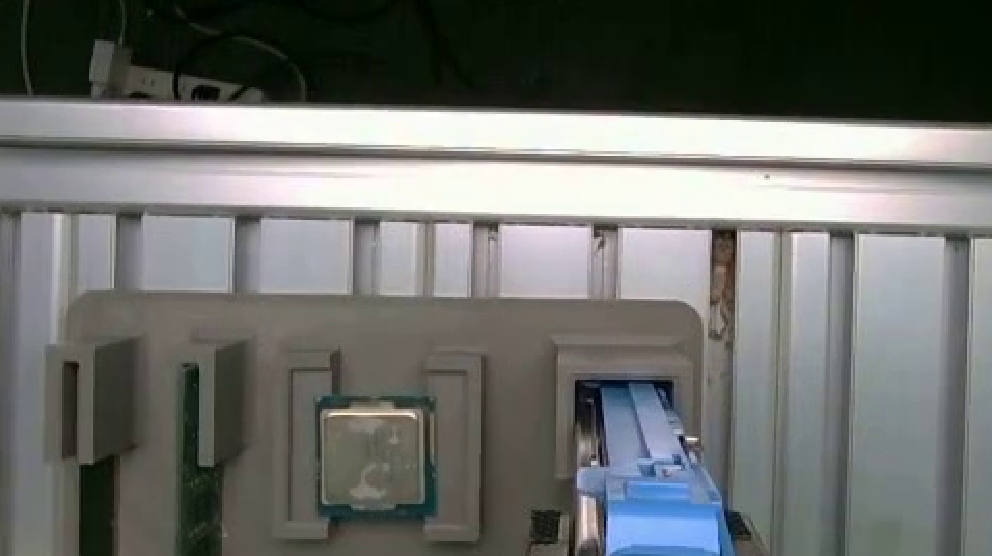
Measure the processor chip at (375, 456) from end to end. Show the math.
True size ~ 3.6 cm
Edges: (375, 399), (375, 515)
Size in pixels = 515 - 399 = 116 px
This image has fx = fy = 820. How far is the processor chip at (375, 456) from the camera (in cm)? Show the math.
Distance = focal length * true size / size in pixels = 820 * 3.6 / 116 = 25.4 cm
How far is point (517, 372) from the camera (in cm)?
26.6
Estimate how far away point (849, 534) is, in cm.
27.7
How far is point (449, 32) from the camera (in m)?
1.113
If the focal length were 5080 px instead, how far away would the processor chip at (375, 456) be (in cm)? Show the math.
Distance = focal length * true size / size in pixels = 5080 * 3.6 / 116 = 157.7 cm
